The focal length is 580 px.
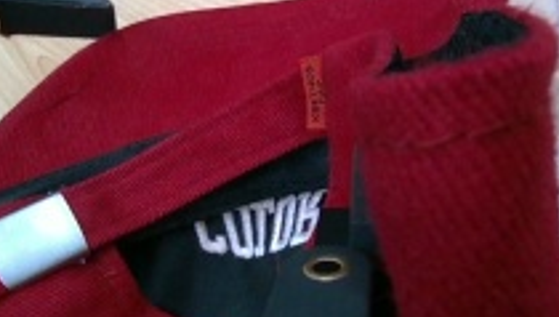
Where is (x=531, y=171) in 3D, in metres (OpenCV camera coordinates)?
(0.026, 0.001, 0.058)

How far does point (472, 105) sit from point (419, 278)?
0.82 inches

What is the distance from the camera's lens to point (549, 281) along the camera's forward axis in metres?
0.061

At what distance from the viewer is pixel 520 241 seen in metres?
0.059

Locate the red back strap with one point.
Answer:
(33,238)

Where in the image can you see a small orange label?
(312, 91)

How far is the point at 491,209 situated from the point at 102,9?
0.167 meters

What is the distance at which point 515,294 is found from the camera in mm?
60

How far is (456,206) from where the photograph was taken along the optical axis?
0.059 metres

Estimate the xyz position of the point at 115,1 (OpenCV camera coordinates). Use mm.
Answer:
(-108, -106, 413)

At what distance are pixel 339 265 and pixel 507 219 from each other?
0.030 meters

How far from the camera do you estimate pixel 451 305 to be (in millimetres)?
63

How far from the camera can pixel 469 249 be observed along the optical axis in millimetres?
60

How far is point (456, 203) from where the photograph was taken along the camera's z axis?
0.059m

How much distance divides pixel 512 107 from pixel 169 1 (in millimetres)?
358

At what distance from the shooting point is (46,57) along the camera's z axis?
409 millimetres
